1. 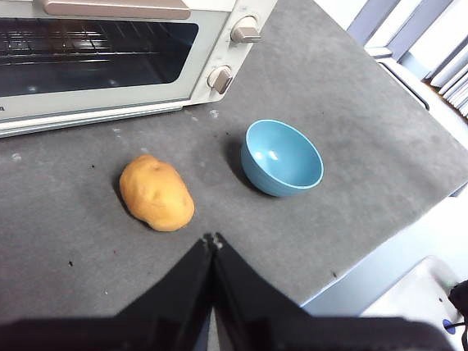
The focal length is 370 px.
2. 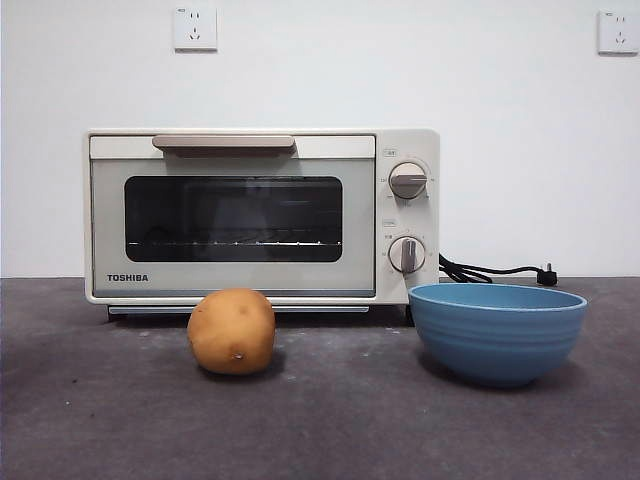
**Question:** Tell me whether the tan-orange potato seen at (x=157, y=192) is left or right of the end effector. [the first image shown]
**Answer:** left

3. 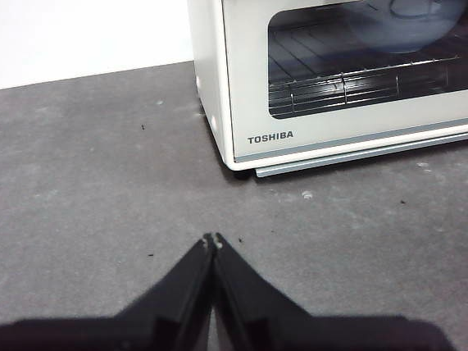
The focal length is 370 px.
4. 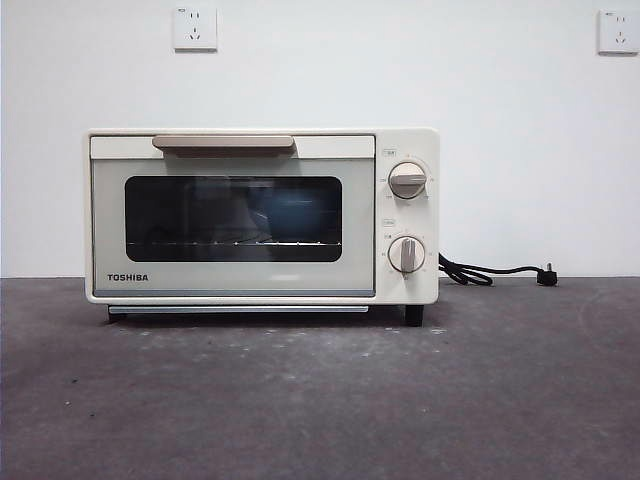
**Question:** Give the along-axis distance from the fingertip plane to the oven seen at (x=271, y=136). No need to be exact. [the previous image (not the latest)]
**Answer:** ~217 mm

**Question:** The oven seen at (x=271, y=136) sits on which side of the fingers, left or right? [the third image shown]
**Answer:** right

